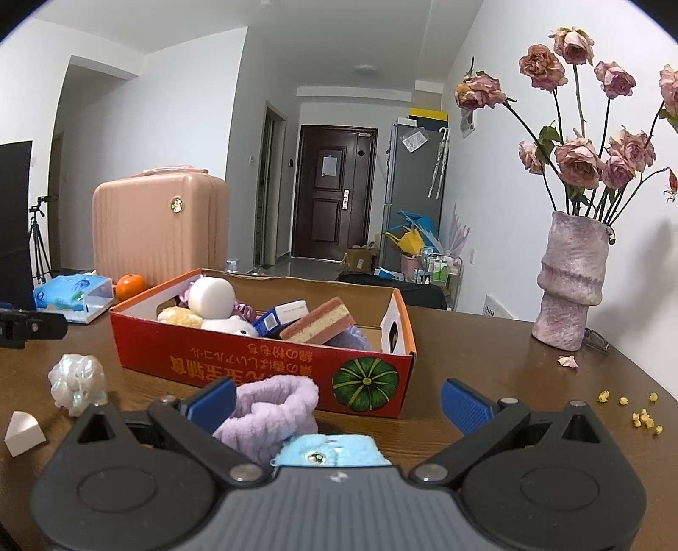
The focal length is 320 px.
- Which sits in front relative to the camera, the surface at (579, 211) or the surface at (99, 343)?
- the surface at (99, 343)
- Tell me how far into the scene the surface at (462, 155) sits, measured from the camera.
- 2.103 m
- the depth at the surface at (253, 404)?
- 0.205 m
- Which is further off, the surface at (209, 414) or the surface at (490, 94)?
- the surface at (490, 94)
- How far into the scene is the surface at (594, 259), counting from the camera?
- 0.394 m
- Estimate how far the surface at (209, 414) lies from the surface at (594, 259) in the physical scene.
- 0.565 m
